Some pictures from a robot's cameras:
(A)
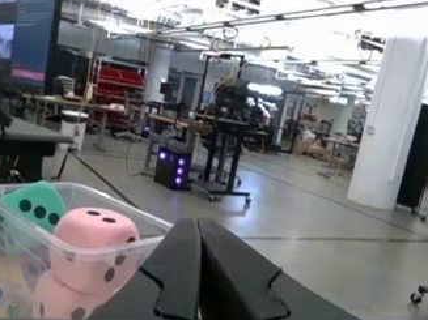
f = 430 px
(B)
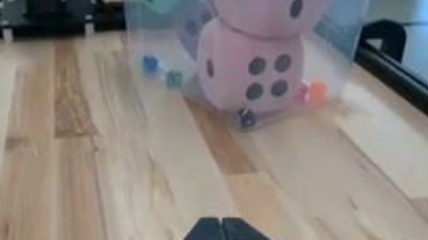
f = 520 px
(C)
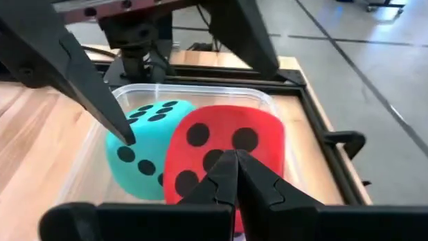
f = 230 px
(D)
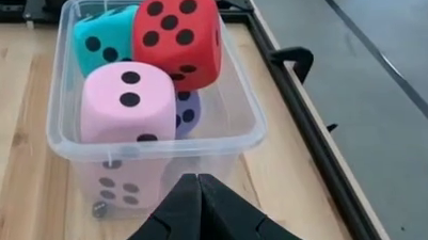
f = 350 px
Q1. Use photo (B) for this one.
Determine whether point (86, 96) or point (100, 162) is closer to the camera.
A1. Point (100, 162), by the look of it.

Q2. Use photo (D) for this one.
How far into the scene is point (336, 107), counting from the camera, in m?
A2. Roughly 1.96 m.

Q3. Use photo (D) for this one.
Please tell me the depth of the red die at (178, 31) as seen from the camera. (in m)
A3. 0.32 m, roughly.

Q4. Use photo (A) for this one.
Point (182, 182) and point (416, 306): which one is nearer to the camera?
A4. Point (416, 306), by the look of it.

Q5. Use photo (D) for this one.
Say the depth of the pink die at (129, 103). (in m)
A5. Somewhere near 0.28 m.

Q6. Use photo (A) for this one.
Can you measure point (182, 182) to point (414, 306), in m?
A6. Approximately 2.68 m.

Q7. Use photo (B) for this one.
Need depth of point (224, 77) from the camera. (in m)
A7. Maybe 0.48 m.

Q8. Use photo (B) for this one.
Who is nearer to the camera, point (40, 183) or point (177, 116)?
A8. Pretty sure it's point (40, 183).

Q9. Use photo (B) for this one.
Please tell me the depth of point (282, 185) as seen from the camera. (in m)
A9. Around 0.41 m.

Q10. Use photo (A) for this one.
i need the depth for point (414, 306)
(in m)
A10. It's roughly 3.21 m from the lens.

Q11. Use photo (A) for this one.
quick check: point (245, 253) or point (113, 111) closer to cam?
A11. Closer: point (245, 253)

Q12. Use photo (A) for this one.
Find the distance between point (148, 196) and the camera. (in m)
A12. I'd estimate 4.49 m.

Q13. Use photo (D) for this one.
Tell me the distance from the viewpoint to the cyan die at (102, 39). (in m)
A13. The depth is 0.36 m.

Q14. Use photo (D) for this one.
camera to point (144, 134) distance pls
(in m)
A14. That's 0.28 m.

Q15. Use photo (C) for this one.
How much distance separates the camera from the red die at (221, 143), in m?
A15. It's 0.15 m away.

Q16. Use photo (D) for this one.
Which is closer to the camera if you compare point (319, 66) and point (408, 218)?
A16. point (408, 218)

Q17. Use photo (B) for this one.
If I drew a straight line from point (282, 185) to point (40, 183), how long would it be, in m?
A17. Close to 0.19 m.

